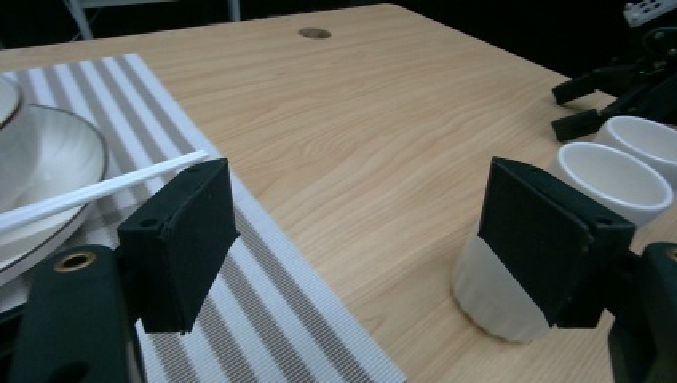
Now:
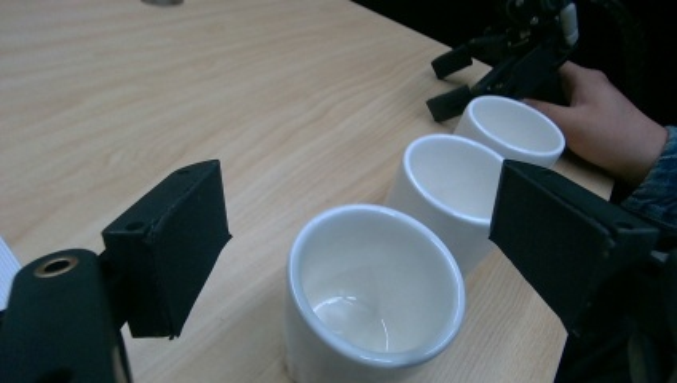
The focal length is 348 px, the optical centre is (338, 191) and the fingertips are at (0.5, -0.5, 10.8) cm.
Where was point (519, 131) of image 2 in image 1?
[660, 145]
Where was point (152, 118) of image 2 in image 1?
[327, 122]
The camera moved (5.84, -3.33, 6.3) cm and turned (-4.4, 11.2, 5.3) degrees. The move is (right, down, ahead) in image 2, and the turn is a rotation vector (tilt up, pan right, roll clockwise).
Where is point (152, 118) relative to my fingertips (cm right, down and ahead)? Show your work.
Match in image 1: (327, 122)
Lens distortion: small
Without the rotation = (327, 122) rotated by (4.4, -11.2, -5.3) degrees = (249, 96)
Shift in x = 249 - 152 = 97 px
Pixels from centre = 249 - 338 = -89 px
Depth = (focal length * move right - pixels from centre * move ahead) / shift = (348 * 5.84 - (-89) * 6.3) / 97 = (2032.32 - (-560.7)) / 97 = 2593.02 / 97 = 26.7 cm
Right of the camera ~ -14.4 cm
Down from the camera ~ -5.7 cm
Offset = (right, down, depth) - fingertips = (-14.4, -5.7, 26.7) - (0.5, -0.5, 10.8) = (-14.9, -5.2, 15.9) cm
Would closing now pinch that exact spot? no
